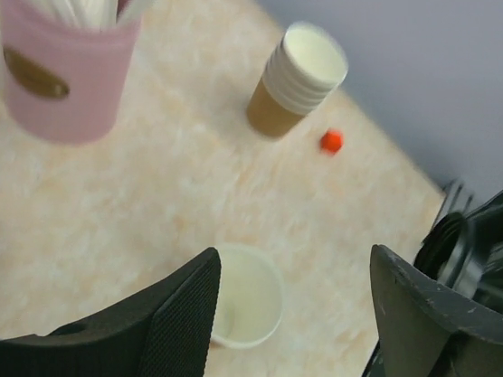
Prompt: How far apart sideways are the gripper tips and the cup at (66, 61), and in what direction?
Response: The lateral move that lines the hand up with the cup at (66, 61) is 0.187 m to the left.

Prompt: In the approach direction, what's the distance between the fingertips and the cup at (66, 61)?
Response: The gripper's remaining advance to be level with the cup at (66, 61) is 0.211 m.

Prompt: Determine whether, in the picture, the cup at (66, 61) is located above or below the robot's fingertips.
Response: In the picture, the cup at (66, 61) is above the robot's fingertips.

